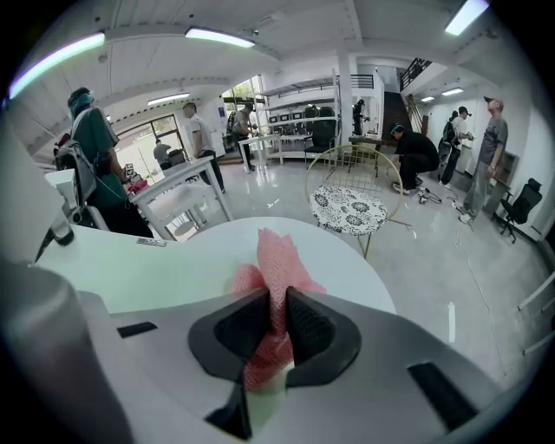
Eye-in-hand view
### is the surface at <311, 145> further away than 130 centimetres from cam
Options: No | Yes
Yes

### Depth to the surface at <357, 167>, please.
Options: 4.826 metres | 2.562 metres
2.562 metres

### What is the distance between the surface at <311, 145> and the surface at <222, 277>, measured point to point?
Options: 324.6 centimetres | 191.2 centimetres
324.6 centimetres

